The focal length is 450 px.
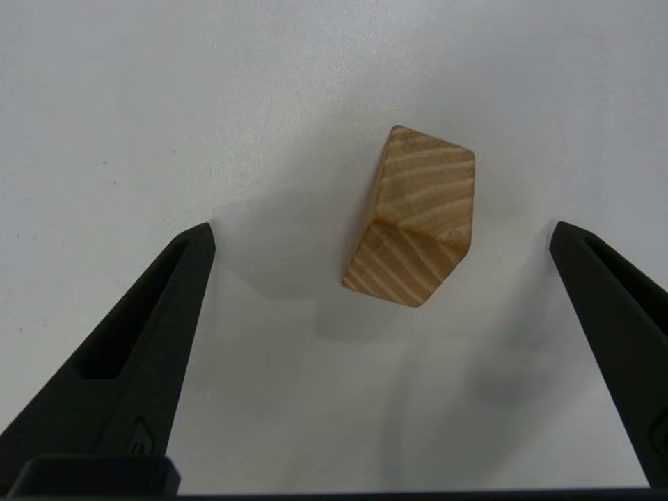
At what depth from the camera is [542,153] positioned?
0.409 ft

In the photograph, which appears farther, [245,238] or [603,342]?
[245,238]

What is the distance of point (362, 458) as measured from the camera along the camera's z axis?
144mm

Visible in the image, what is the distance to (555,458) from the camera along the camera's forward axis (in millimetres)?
144

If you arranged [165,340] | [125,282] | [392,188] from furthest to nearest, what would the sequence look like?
[125,282]
[392,188]
[165,340]

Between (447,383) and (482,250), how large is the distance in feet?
0.142

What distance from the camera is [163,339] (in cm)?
8.8

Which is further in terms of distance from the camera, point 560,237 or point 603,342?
point 560,237

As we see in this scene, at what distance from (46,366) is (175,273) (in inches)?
2.88

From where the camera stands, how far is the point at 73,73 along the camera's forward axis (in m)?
0.123

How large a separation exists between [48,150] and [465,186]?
0.374 ft

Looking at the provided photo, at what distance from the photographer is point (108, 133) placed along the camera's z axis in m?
0.126

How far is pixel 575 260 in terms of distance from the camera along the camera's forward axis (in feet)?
0.353

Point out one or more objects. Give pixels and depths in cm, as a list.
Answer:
- small light-wood triangular wedge (412, 217): 10.7 cm

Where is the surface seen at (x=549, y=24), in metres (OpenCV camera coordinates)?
(0.058, -0.061, 0.118)

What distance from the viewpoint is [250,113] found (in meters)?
0.124

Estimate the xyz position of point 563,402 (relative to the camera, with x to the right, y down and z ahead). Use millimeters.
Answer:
(74, 49, 140)

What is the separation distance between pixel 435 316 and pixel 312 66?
0.080 metres
